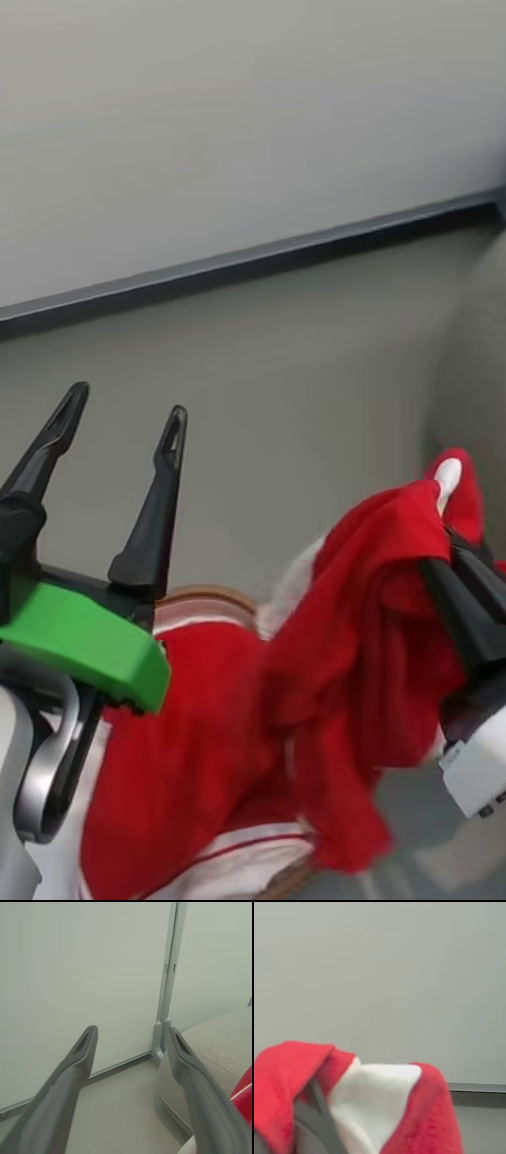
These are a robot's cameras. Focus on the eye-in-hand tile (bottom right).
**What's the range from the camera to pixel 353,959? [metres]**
Depth: 0.621 metres.

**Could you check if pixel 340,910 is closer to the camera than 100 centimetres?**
yes

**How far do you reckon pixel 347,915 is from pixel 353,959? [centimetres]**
My estimate is 7.7 centimetres.

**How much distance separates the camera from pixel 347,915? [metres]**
Estimated at 0.582 metres.

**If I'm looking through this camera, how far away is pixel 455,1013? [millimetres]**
Maybe 675 millimetres.

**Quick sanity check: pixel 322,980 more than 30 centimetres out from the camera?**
yes

